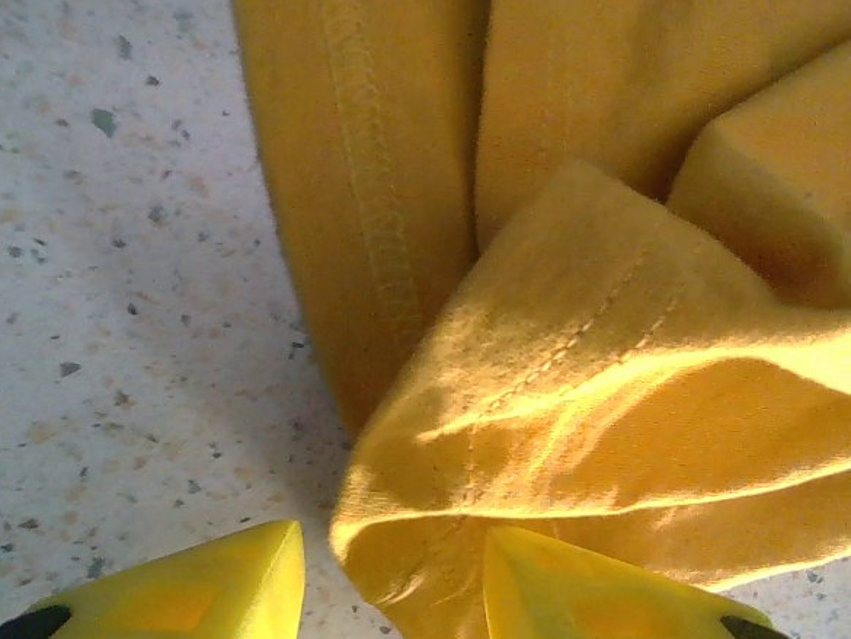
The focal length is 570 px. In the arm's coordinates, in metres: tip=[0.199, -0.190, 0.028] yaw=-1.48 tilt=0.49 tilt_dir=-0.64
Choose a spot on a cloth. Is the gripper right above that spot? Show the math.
Cloth: at (633, 405)
Going straight down, the gripper lands at: (372, 527)
Error right in the image ≈ 0.049 m
Error up in the image ≈ 0.022 m
Image right, in the arm's axes = (cos(yaw), sin(yaw)) = (cos(-1.48), sin(-1.48)) = (0.091, -0.996)
Image up, in the arm's axes = (-sin(yaw), cos(yaw)) = (0.996, 0.091)
Move = error right × image right + error up × image up = 0.049 × (0.091, -0.996) + 0.022 × (0.996, 0.091) = (0.026, -0.047) m
Target = tip + move = (0.199, -0.190) + (0.026, -0.047) = (0.225, -0.237) m
Distance to move = √(0.026² + (-0.047)²) = 0.054 m
Lined up (within 0.02 m)? 0.054 ≥ 0.02, so no
